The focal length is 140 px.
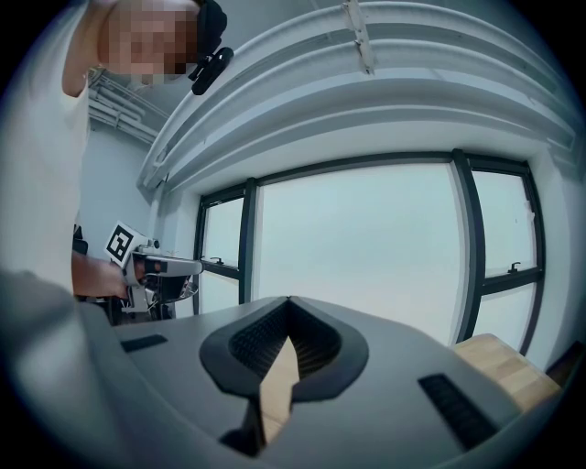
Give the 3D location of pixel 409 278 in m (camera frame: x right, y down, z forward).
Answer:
(0.743, 0.299, 0.679)

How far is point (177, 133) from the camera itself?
85.2 centimetres

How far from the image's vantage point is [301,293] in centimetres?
99.5

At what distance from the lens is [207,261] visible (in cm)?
152.2

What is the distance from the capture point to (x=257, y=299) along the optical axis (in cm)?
117.0

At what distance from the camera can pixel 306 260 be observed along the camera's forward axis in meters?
1.018

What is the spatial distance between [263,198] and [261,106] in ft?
2.545

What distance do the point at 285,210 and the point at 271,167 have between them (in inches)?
14.95

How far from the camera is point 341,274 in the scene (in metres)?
0.889

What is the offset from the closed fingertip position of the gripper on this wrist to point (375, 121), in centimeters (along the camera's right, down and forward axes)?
(46.0, -63.3, 44.4)

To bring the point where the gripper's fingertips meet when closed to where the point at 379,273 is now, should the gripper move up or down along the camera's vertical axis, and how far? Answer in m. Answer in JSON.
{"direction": "down", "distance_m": 0.224}

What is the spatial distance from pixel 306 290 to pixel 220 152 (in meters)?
1.470

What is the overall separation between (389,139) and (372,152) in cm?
16.1

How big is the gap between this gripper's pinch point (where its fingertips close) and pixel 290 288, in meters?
1.019

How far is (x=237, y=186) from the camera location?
1.392 metres

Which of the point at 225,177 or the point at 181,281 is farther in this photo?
the point at 225,177

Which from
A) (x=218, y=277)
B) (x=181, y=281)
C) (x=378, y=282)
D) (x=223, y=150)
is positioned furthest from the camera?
(x=218, y=277)

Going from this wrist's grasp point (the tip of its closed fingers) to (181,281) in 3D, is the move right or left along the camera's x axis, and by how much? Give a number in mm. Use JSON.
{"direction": "left", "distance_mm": 209}

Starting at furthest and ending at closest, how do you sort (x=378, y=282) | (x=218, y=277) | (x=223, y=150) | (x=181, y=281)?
(x=218, y=277) → (x=223, y=150) → (x=378, y=282) → (x=181, y=281)

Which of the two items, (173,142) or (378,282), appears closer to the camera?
(378,282)

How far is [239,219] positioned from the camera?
54.04 inches

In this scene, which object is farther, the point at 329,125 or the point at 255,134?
the point at 255,134

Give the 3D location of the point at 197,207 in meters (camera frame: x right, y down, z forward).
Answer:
(-1.258, -0.307, 1.644)

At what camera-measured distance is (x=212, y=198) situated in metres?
1.585

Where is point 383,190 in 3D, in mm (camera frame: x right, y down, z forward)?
(640, -272, 832)

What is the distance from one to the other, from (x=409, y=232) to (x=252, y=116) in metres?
1.323

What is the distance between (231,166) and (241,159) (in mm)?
128
